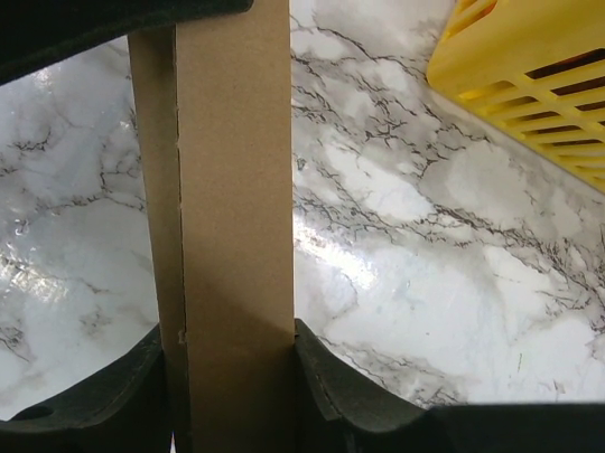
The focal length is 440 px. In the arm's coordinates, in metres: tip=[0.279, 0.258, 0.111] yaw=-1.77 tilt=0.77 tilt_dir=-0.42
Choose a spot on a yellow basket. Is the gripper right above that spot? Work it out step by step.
Yellow basket: pixel (523, 62)
Spot straight below the gripper: (233, 328)
Error right in the image ≈ 0.122 m
Error up in the image ≈ 0.097 m
Image right, in the arm's axes = (cos(yaw), sin(yaw)) = (cos(-1.77), sin(-1.77)) = (-0.198, -0.980)
Image up, in the arm's axes = (-sin(yaw), cos(yaw)) = (0.980, -0.198)
Move = error right × image right + error up × image up = 0.122 × (-0.198, -0.980) + 0.097 × (0.980, -0.198) = (0.071, -0.139) m
Goal = tip + move = (0.279, 0.258) + (0.071, -0.139) = (0.350, 0.119) m
Length of the move = √(0.071² + (-0.139)²) = 0.156 m
Lined up (within 0.02 m)? 0.156 ≥ 0.02, so no
